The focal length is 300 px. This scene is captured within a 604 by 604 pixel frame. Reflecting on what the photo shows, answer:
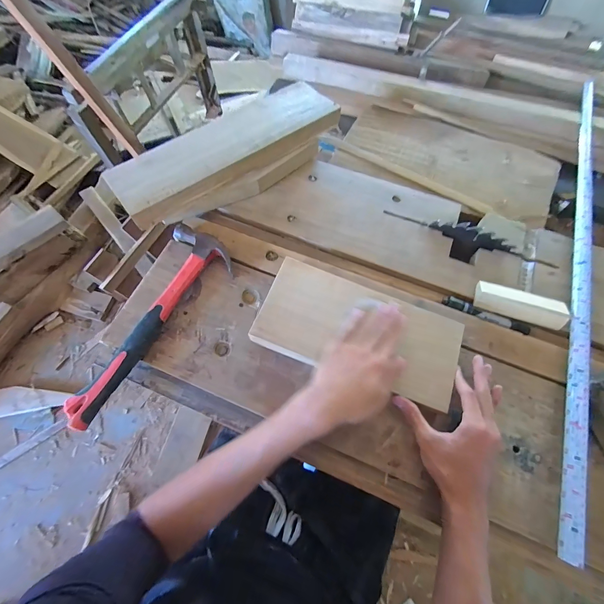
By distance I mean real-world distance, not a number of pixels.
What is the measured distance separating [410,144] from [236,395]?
646 millimetres

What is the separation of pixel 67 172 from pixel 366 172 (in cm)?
165.3

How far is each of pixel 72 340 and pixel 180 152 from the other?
122.0 centimetres

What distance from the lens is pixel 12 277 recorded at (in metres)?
1.215

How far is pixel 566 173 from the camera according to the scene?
640 millimetres

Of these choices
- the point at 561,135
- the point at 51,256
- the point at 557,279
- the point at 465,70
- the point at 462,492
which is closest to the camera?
the point at 462,492

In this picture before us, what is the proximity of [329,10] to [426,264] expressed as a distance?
30.29 inches

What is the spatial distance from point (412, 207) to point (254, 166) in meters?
0.301

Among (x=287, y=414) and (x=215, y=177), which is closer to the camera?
(x=287, y=414)

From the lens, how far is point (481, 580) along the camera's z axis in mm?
319

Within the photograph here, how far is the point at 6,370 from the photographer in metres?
1.265

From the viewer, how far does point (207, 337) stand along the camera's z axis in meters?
0.458

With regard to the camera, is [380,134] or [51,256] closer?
[380,134]

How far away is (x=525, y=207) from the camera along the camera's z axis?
1.955 ft

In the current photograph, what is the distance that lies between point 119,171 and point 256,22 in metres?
2.200

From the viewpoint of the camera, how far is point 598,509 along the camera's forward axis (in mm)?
376

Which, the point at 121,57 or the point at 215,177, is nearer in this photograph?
the point at 215,177

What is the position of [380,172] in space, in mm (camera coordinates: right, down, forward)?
(168, -279, 649)

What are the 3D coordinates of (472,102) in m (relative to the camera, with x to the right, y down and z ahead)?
(0.394, -0.461, 0.697)

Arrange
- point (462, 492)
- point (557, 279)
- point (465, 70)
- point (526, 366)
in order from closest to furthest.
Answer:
1. point (462, 492)
2. point (526, 366)
3. point (557, 279)
4. point (465, 70)

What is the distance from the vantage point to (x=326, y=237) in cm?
54.2

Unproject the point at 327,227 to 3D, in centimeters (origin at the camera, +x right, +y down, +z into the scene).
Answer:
(4.6, -13.5, 54.7)

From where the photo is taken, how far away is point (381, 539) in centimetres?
51.4
